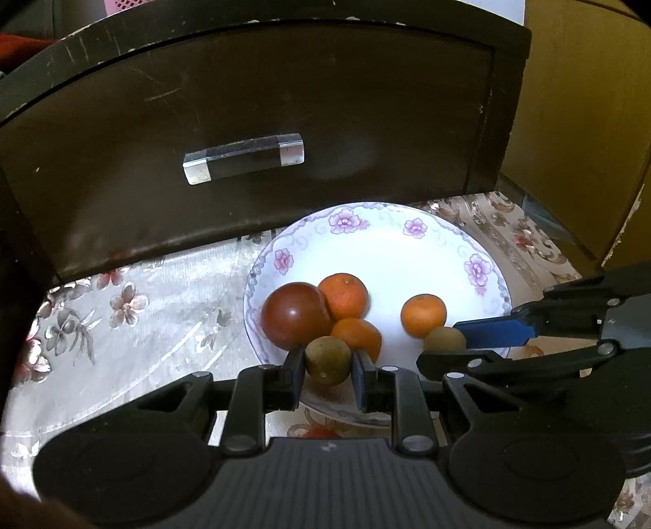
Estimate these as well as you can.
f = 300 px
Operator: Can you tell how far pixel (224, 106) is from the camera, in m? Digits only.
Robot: 0.179
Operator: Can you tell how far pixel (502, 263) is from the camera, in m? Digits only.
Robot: 0.245
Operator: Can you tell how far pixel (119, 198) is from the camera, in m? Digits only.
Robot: 0.199
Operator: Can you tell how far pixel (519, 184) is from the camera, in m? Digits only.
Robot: 0.704
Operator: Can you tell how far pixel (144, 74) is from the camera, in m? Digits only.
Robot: 0.140
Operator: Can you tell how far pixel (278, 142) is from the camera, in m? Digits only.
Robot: 0.199
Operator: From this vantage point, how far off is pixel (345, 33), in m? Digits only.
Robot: 0.159
